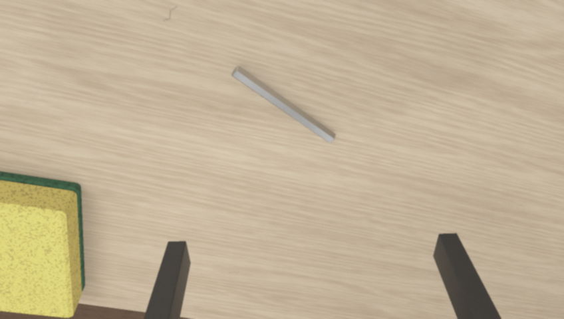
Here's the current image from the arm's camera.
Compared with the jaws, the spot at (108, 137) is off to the left.
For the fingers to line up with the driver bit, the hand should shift 1.0 cm left.
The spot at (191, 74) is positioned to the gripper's left.
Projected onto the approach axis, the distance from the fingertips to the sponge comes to 5.3 cm.
